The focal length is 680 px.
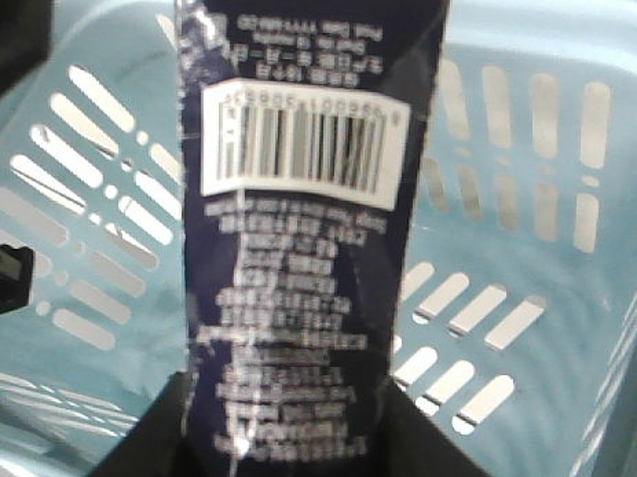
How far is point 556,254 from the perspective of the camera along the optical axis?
336 mm

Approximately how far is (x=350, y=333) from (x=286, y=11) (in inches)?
1.66

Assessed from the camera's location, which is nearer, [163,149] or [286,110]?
[286,110]

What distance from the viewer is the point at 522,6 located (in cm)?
21.7

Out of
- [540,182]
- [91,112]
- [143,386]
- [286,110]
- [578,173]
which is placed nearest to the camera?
[286,110]

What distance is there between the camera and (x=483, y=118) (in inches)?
10.62

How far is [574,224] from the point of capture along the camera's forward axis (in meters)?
0.306

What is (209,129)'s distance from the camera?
0.284ft

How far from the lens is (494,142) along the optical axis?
11.13 inches

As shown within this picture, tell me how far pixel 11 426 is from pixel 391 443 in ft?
0.602

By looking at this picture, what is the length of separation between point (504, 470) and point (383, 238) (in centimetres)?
28.9

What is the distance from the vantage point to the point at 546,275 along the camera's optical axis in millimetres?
346

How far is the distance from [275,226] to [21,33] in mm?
74

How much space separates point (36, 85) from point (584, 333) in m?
0.276

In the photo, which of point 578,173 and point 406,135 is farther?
point 578,173

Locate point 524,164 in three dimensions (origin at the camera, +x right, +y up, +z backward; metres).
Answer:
(0.084, 0.030, -0.285)

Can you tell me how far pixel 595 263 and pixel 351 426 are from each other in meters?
0.253

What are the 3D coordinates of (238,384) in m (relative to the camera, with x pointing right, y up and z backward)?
(-0.010, -0.019, -0.087)

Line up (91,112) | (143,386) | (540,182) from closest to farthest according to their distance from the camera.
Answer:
(540,182), (91,112), (143,386)

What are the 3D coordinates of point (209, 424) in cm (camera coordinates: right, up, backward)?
(-1.4, -2.5, -8.8)

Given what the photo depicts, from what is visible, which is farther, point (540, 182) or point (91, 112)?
point (91, 112)

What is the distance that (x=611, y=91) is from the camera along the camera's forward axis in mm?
221

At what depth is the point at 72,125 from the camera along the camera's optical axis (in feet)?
1.068
